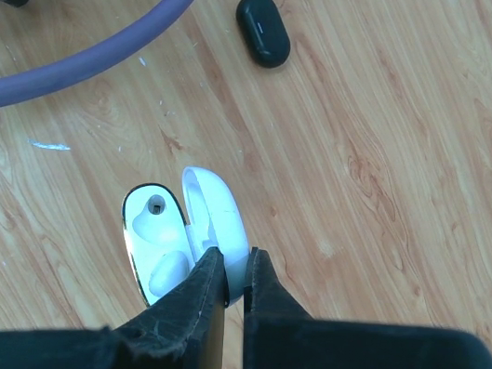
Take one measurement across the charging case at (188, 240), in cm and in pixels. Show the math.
Real size ≈ 4.3 cm
Opposite edges: (130, 258), (243, 225)
Size in the image = √((243 − 130)² + (258 − 225)²) = 118 px
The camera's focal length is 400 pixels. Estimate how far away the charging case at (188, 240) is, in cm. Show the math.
Depth = focal length × real size ÷ size in the image = 400 × 4.3 ÷ 118 = 14.6 cm
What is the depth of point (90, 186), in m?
0.33
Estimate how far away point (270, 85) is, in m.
0.38
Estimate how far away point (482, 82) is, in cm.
44.7
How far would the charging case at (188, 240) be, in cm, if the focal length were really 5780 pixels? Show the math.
Depth = focal length × real size ÷ size in the image = 5780 × 4.3 ÷ 118 = 210.6 cm
